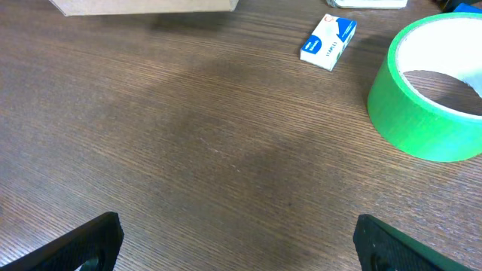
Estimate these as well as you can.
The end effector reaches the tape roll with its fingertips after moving 4.7 inches to the right, 0.4 inches up and 2.6 inches forward.
